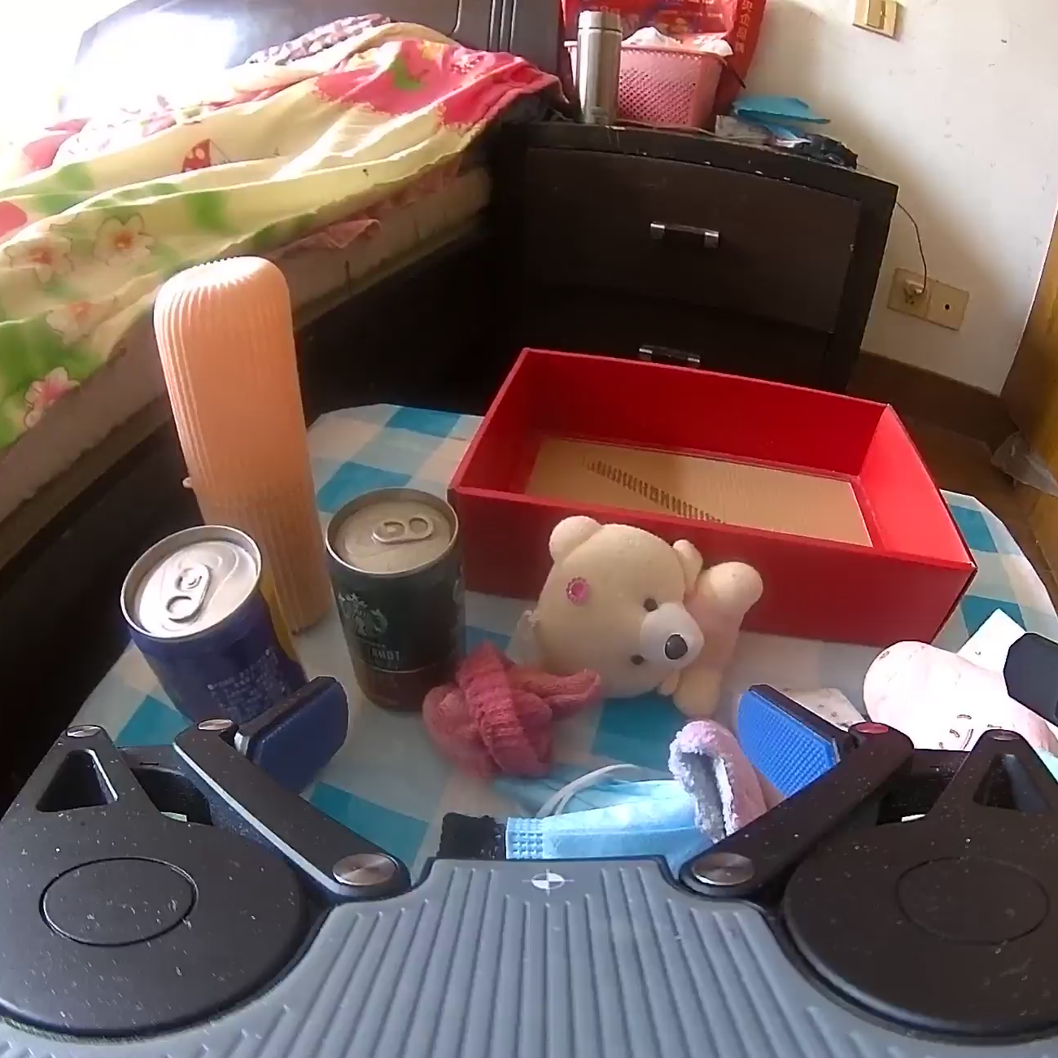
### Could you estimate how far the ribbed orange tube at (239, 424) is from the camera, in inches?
8.5in

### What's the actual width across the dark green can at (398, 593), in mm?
50mm

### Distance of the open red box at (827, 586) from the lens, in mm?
288mm

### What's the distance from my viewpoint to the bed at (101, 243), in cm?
29.1cm

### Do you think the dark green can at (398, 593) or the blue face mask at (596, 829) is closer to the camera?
The blue face mask

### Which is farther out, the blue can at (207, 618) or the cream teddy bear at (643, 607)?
The cream teddy bear

